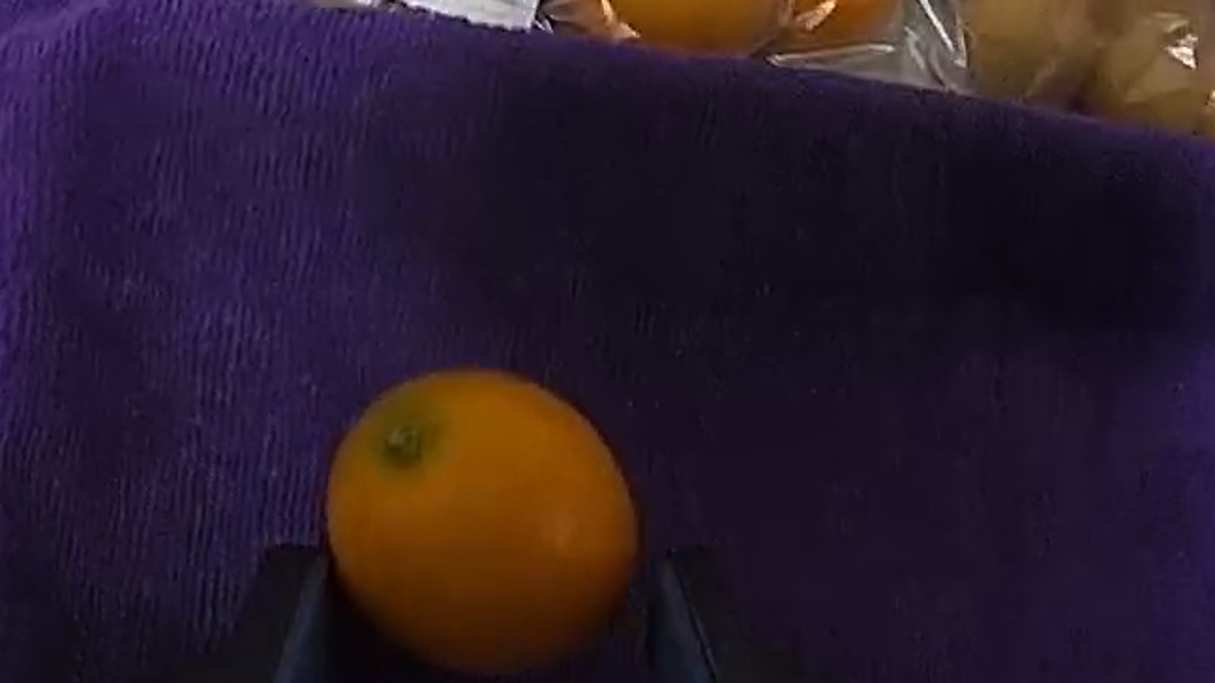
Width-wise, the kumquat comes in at 3.0 cm.
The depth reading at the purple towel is 15.5 cm.
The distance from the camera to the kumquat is 11.1 cm.
